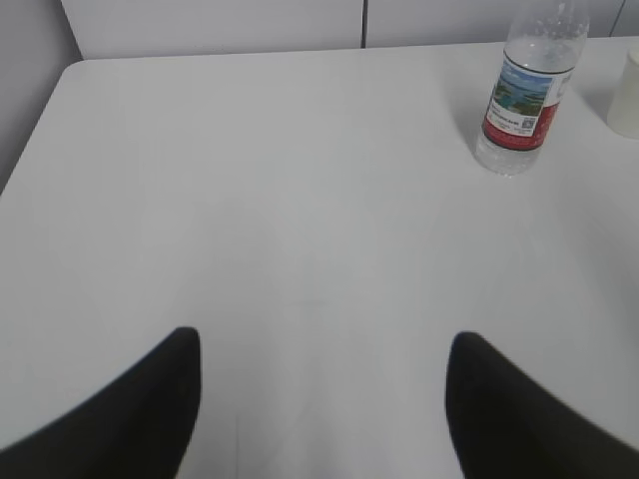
**Question:** How far apart sideways are the gripper tips and the bottle at 524,96, and in what direction (mm)?
**Answer:** right 175

**Question:** Suppose you drive the end effector forward by 620 mm. Would you still come up short of the bottle at 524,96?
**Answer:** No

**Question:** How far above or below the gripper's pointing line does the bottle at 524,96 sit in the in-hand camera (mm)?
**Answer:** up 24

